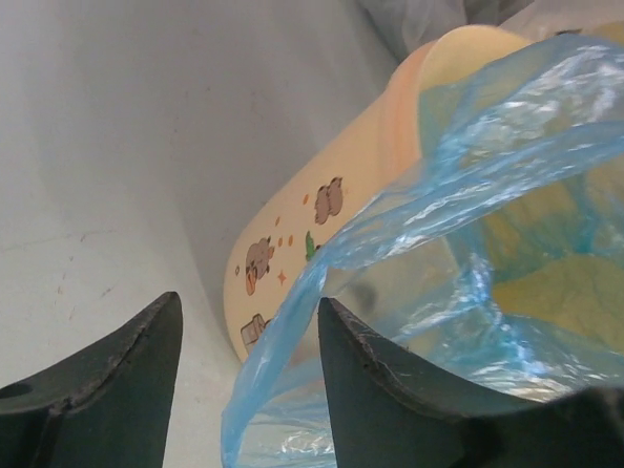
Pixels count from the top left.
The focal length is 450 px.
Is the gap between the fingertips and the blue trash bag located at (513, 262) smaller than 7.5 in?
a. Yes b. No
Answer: b
